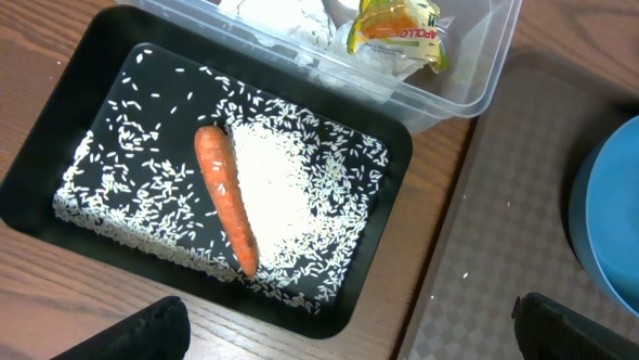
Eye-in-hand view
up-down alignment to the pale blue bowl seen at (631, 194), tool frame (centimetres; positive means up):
-9.1
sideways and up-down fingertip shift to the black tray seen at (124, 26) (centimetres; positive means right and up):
-18.5, 6.6
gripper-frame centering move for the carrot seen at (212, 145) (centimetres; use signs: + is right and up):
-10.9, -2.1
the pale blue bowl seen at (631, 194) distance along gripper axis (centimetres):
25.0
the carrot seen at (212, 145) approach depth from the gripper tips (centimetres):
19.8
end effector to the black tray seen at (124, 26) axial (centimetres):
24.6
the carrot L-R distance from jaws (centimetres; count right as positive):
-10.9
